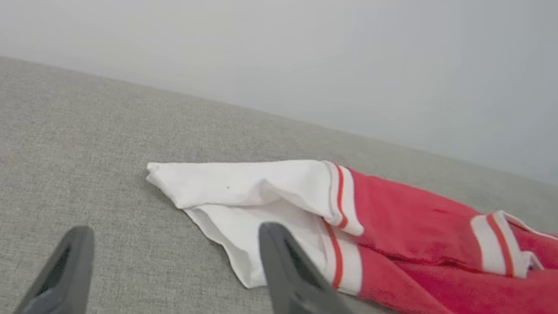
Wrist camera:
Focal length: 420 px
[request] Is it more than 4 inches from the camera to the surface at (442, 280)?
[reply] Yes.
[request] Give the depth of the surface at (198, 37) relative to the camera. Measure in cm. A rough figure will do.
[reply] I'd estimate 49 centimeters.
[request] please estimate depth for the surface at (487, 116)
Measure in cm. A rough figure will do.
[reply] 64 centimeters.
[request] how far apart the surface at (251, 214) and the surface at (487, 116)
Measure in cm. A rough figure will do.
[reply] Best guess: 50 centimeters.
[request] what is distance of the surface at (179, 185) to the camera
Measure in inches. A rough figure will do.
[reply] It's 10 inches away.
